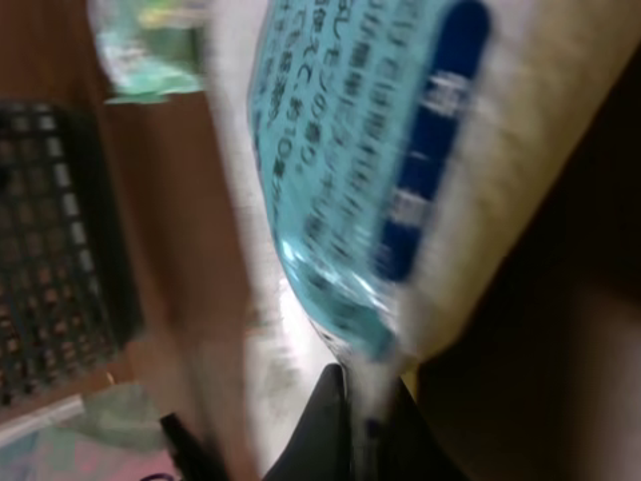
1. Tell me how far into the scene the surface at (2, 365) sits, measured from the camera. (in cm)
That's 53.2 centimeters.
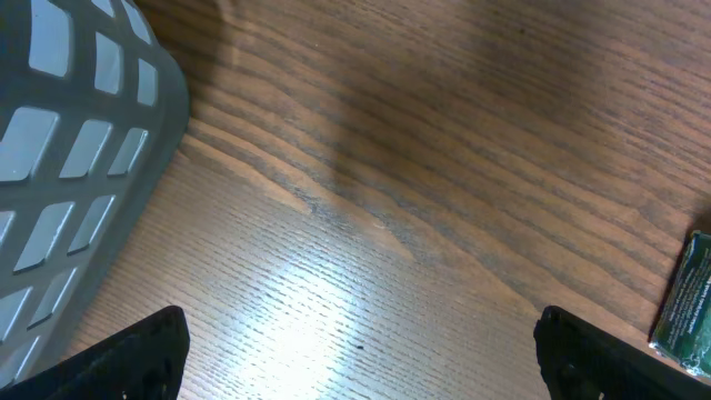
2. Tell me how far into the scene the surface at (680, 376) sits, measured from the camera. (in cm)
That's 6.0 centimeters.
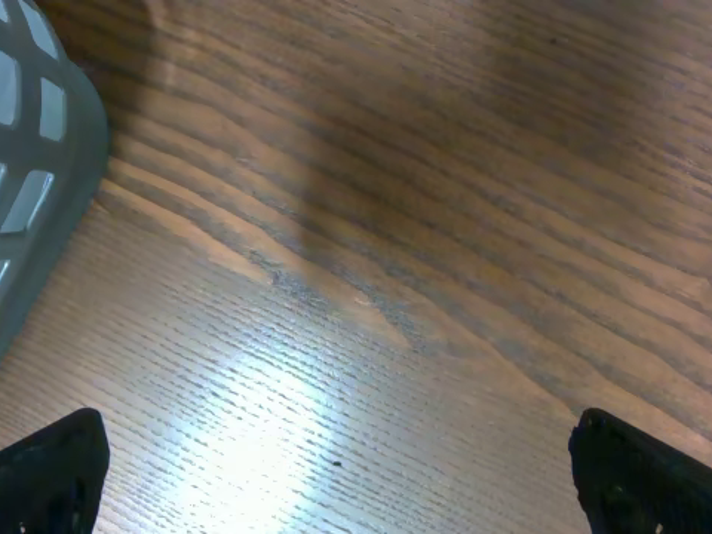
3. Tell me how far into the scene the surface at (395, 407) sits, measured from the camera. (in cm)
That's 19.6 centimeters.
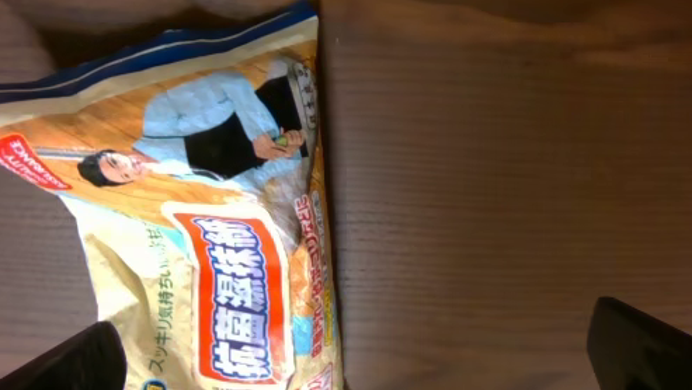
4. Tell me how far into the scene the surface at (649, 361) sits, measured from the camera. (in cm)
That's 7.8 centimeters.
